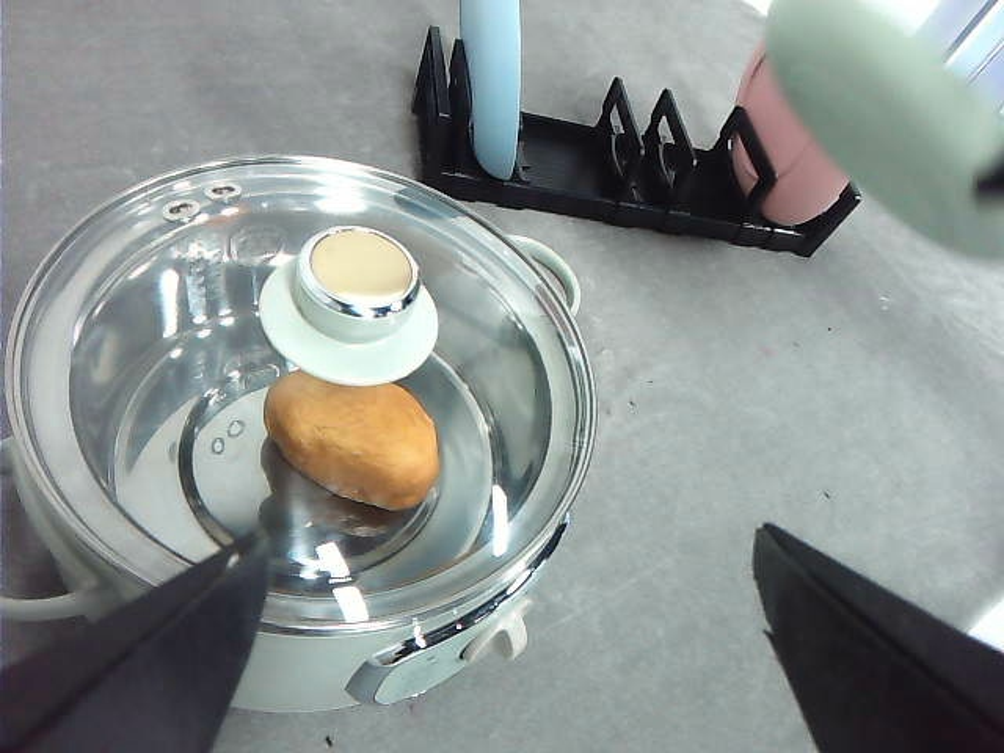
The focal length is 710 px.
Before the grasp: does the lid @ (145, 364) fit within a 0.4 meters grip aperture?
yes
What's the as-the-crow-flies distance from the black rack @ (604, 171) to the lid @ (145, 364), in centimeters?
46.7
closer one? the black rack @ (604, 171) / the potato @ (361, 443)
potato
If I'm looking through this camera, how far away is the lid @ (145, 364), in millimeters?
352
